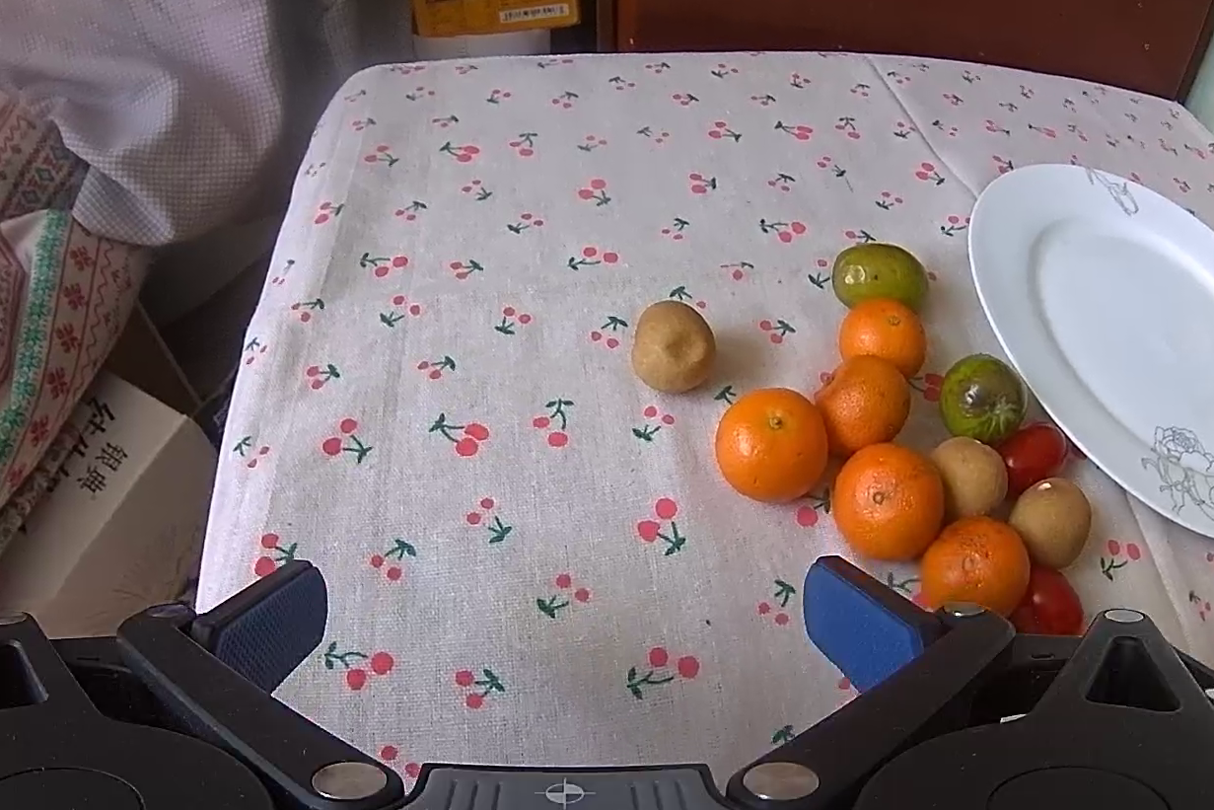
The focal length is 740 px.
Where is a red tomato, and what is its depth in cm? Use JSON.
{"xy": [1050, 608], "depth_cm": 16.8}
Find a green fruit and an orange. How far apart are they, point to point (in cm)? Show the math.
Green fruit: at (979, 398), depth: about 19.9 cm
Orange: at (771, 443), depth: about 19.4 cm
Difference in the image plane: about 7.1 cm
Depth difference = 19.9 - 19.4 = 0.5 cm
Straight-line distance = sqrt(difference in the image plane^2 + depth difference^2) = sqrt(7.1^2 + 0.5^2) = 7.1 cm
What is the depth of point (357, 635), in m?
0.184
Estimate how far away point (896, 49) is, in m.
0.390
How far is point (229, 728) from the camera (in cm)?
6.6
